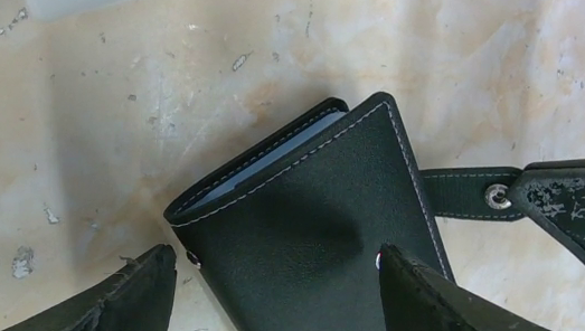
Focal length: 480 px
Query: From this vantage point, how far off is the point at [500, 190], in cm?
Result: About 17.4 cm.
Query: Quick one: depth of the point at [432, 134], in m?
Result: Close to 0.201 m.
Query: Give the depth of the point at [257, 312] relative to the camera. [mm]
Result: Depth: 152 mm.
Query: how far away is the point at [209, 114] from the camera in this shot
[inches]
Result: Somewhere near 5.9 in.
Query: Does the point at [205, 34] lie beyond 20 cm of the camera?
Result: no
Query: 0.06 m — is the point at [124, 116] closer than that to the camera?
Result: no
